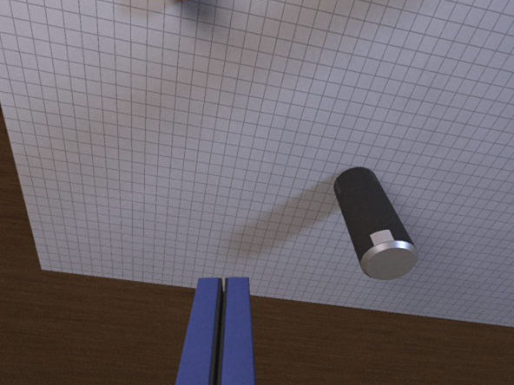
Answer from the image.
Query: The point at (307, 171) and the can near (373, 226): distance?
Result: 117 mm
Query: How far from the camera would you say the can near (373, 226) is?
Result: 324 mm
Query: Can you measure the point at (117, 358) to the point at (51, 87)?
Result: 2310 mm
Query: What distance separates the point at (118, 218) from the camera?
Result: 451 mm
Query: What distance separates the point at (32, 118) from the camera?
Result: 363 mm
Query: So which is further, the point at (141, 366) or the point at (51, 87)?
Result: the point at (141, 366)
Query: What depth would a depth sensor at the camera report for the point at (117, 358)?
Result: 2188 mm
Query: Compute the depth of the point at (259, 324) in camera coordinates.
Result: 1984 mm
